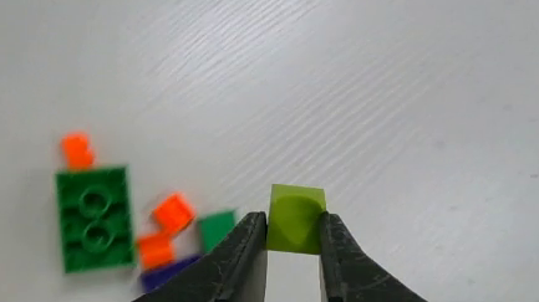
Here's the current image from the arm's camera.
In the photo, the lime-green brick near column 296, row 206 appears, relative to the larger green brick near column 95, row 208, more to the right.
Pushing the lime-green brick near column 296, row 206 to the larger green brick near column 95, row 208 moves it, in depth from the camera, farther
